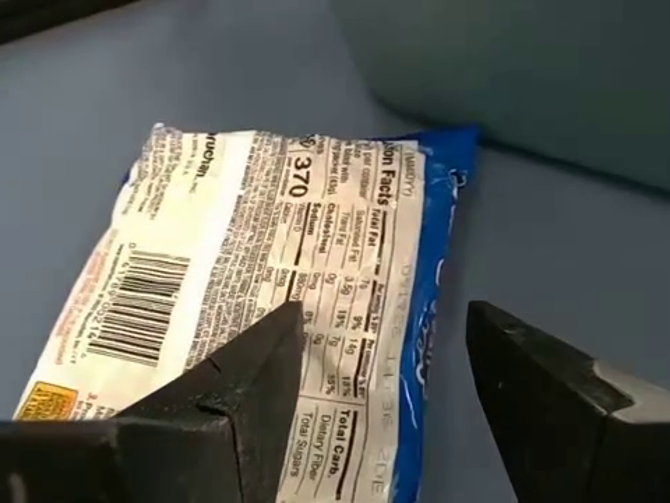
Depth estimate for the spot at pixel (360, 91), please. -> Roughly 7.0 inches
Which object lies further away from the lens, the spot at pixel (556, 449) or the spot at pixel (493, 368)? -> The spot at pixel (493, 368)
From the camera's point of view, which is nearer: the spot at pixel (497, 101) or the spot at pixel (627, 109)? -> The spot at pixel (627, 109)
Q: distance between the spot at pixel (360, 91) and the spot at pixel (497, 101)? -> Roughly 2.4 inches
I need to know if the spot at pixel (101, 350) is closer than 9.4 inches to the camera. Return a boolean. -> True
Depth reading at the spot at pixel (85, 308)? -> Roughly 5.0 inches
